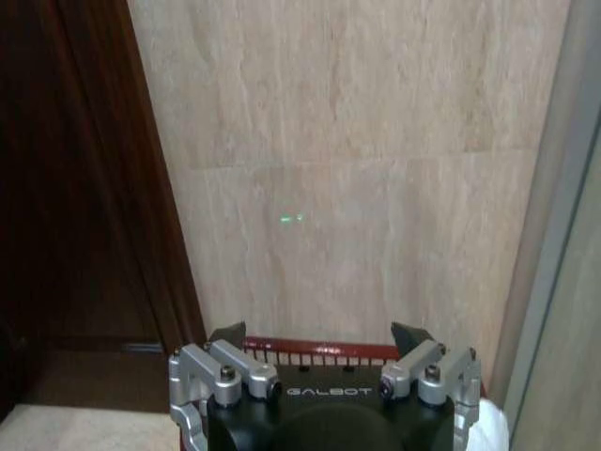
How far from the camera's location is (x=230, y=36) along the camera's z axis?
34.9 centimetres

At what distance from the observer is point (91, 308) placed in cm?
72.6

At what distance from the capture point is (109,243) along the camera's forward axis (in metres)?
0.632

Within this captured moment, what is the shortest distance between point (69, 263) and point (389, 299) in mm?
694

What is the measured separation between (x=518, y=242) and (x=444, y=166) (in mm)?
118

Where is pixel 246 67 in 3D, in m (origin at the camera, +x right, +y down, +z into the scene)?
(-0.068, -0.143, 0.358)

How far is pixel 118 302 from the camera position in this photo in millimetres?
700

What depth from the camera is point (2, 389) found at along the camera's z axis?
88.5 centimetres

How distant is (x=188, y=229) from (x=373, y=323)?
0.296m

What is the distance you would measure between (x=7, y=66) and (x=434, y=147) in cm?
68.4

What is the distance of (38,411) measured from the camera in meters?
0.915

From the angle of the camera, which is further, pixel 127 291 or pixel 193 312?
pixel 127 291

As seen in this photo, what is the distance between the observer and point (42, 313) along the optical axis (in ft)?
2.517

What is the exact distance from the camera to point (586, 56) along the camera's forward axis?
0.280 m

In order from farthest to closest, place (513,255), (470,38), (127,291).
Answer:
(127,291)
(513,255)
(470,38)

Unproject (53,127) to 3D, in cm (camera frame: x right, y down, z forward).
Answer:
(-45.2, -13.8, 54.4)

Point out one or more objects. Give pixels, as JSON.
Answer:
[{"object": "white towel", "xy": [490, 427]}]
